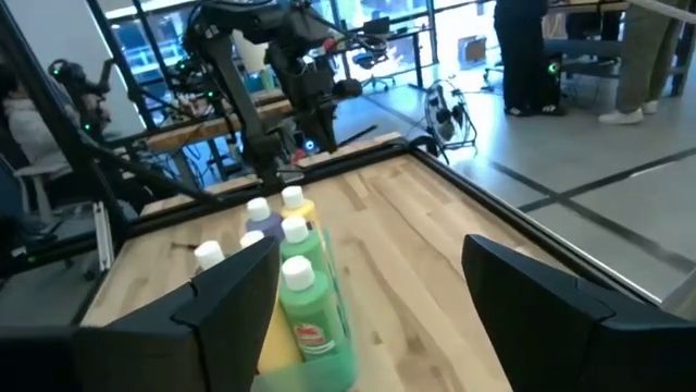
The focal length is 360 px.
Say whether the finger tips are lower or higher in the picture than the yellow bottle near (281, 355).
higher
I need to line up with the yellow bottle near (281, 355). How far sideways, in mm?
77 to the left
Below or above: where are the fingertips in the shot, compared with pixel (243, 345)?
above
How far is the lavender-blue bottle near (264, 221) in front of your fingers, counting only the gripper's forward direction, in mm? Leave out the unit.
331
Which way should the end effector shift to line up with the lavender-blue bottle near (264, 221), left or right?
left
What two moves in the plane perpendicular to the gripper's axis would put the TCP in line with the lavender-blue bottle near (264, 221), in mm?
120 to the left, 145 down
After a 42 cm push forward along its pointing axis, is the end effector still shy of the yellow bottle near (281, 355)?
no
